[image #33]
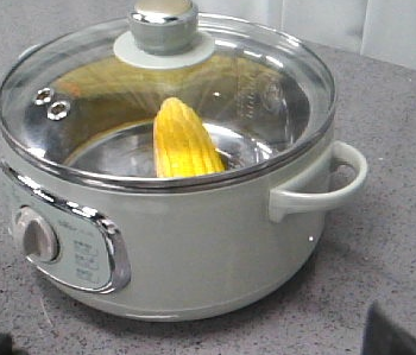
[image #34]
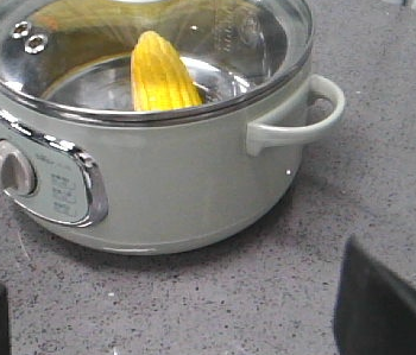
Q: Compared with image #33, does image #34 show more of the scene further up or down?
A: down
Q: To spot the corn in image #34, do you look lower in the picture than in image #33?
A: no
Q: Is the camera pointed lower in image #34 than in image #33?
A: yes
